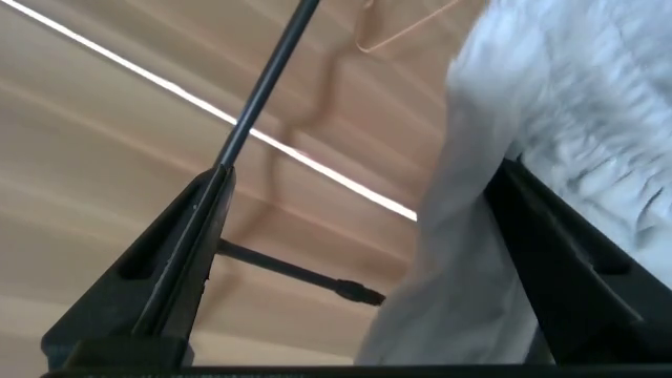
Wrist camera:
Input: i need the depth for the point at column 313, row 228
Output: 78.1 cm.
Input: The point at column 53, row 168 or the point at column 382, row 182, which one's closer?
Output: The point at column 53, row 168.
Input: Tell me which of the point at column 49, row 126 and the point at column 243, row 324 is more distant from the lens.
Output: The point at column 243, row 324.
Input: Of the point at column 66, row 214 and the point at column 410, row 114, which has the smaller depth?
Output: The point at column 66, row 214.
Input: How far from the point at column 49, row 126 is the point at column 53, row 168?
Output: 6.1 cm.
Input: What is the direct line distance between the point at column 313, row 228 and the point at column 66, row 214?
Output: 44.7 cm.
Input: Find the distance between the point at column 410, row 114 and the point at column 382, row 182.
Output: 15.5 cm.
